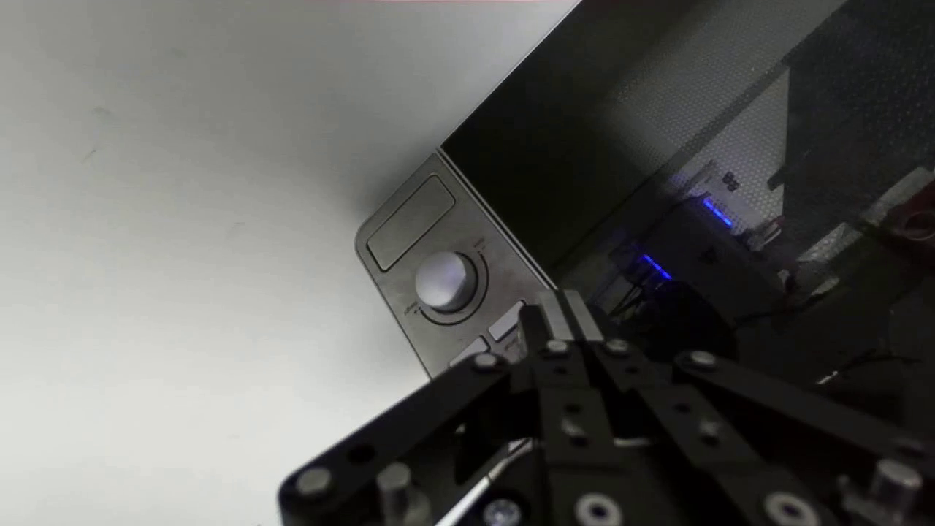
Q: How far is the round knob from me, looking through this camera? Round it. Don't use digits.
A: ten inches
